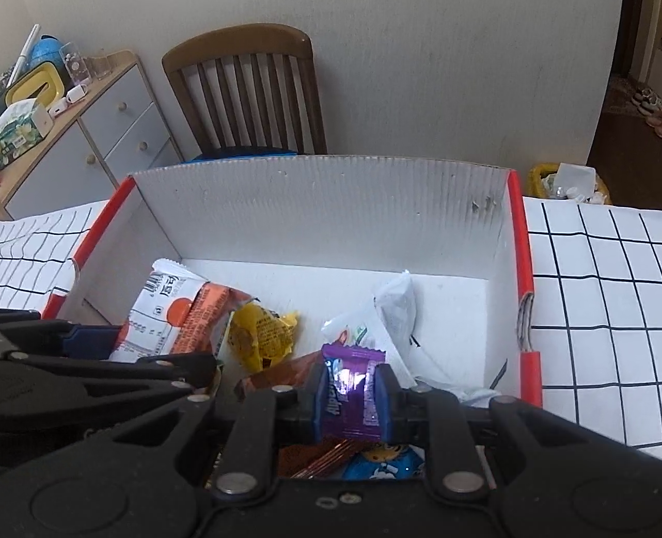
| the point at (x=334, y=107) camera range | 96.8 cm |
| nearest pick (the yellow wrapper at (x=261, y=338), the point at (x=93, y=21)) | The yellow wrapper at (x=261, y=338) |
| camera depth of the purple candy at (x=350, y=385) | 13.7 cm |
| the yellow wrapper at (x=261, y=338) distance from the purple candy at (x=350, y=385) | 11.3 cm |
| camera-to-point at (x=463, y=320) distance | 26.0 cm |
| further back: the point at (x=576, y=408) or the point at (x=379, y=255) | The point at (x=379, y=255) |
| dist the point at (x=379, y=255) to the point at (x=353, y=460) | 15.0 cm |
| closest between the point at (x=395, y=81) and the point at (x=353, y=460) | The point at (x=353, y=460) |
